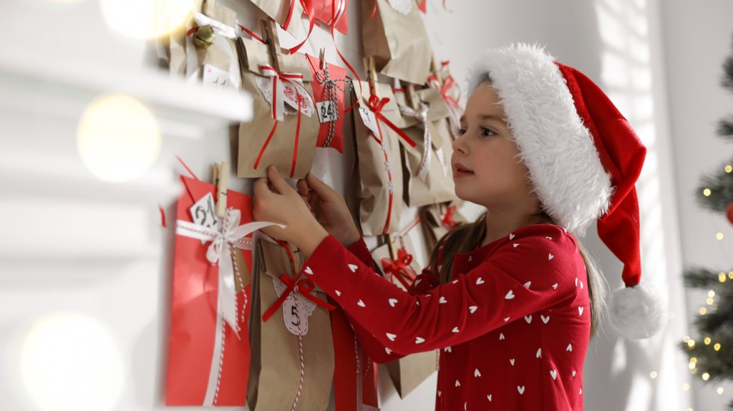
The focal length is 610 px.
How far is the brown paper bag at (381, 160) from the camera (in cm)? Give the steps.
Edges: (386, 104), (393, 232)
Real size: about 22.7 cm
Size in the image = sqrt((393 - 386)^2 + (232 - 104)^2) = 128 px
Distance = focal length * real size / size in the image = 610 * 22.7 / 128 = 108.2 cm
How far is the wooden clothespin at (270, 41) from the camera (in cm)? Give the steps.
Edges: (267, 16), (278, 70)
Real size: about 8.3 cm
Size in the image = sqrt((278 - 267)^2 + (70 - 16)^2) = 55 px
Distance = focal length * real size / size in the image = 610 * 8.3 / 55 = 92.1 cm
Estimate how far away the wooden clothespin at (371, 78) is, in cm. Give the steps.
Edges: (369, 56), (374, 95)
Real size: about 7.3 cm
Size in the image = sqrt((374 - 369)^2 + (95 - 56)^2) = 39 px
Distance = focal length * real size / size in the image = 610 * 7.3 / 39 = 114.2 cm
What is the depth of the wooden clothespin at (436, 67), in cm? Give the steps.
Edges: (433, 54), (437, 81)
Real size: about 5.9 cm
Size in the image = sqrt((437 - 433)^2 + (81 - 54)^2) = 27 px
Distance = focal length * real size / size in the image = 610 * 5.9 / 27 = 133.3 cm
